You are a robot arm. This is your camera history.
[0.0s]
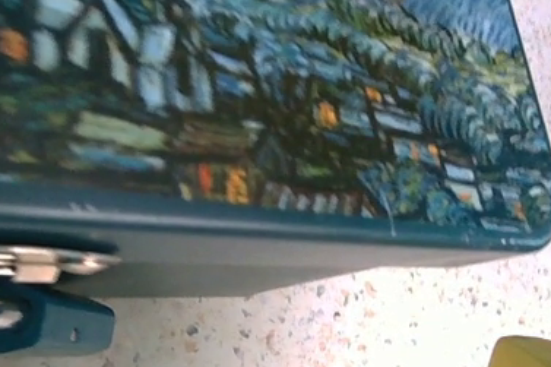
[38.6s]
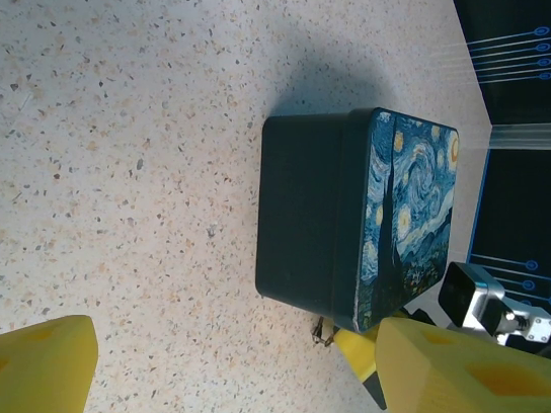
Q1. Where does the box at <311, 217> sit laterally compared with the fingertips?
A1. right: 1.8 inches

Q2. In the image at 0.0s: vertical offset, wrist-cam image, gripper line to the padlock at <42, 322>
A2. up: 0.6 inches

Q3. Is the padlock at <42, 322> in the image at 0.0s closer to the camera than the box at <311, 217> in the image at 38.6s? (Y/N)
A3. Y

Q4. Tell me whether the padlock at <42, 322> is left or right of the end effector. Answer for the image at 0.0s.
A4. left

